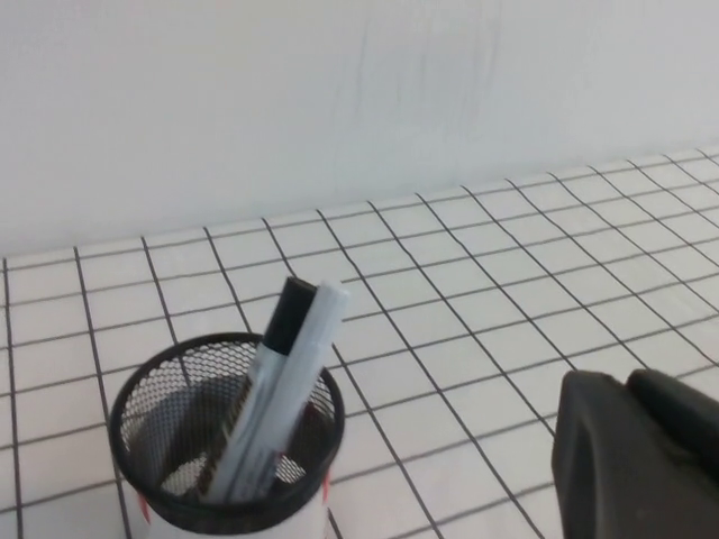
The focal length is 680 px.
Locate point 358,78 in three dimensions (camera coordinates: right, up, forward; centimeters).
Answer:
(0.5, 15.5, 52.6)

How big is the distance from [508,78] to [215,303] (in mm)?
312

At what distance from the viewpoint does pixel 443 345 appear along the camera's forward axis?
0.464 metres

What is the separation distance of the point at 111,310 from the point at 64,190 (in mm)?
99

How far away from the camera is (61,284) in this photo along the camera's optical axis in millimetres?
491

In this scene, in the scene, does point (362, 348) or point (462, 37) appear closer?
point (362, 348)

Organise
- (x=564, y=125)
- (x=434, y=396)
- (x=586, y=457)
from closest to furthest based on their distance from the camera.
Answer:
(x=586, y=457) < (x=434, y=396) < (x=564, y=125)

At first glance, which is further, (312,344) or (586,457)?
(312,344)

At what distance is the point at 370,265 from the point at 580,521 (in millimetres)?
435

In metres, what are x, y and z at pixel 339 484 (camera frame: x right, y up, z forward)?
(-0.007, -0.112, 0.371)

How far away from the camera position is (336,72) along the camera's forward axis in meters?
0.515

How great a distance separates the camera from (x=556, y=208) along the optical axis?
0.617m

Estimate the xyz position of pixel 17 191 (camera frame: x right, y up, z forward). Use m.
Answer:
(-0.236, 0.062, 0.483)

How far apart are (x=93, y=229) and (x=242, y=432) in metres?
0.301

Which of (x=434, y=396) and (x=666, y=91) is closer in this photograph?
(x=434, y=396)

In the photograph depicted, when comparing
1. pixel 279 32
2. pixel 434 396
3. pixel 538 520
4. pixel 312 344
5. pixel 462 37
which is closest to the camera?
pixel 312 344

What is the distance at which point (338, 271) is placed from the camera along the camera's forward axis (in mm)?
524

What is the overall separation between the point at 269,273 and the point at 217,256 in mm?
46

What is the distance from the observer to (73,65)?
443mm

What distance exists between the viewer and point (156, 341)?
451 millimetres

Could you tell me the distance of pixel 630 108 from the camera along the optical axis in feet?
2.159

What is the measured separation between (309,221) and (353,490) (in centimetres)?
26.8

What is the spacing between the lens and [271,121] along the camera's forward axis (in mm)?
522
